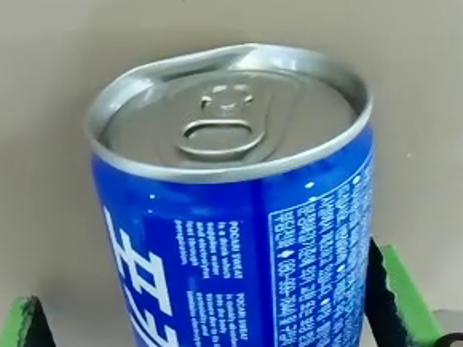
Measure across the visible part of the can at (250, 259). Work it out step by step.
True span ≈ 4.6 cm
Edges: (117, 269), (367, 252)
Apparent span = √((367 - 117)² + (269 - 252)²) = 251 px
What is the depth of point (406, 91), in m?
0.131
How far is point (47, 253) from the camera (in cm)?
14.5
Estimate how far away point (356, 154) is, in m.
0.092
